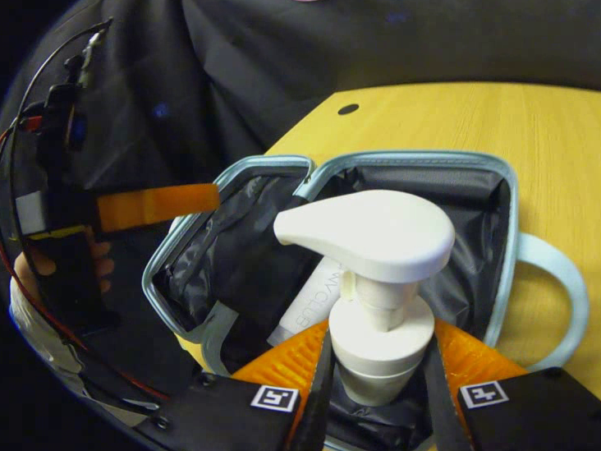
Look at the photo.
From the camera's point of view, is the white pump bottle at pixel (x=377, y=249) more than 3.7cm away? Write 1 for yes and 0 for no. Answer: 1
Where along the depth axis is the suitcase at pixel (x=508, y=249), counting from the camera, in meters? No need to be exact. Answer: 0.15m
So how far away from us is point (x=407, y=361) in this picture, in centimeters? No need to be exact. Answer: 10cm
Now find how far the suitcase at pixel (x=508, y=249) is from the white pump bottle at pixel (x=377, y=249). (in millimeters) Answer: 148mm
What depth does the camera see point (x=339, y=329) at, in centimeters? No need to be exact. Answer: 11cm
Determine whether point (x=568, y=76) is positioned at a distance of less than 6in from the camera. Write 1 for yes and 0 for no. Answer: 0
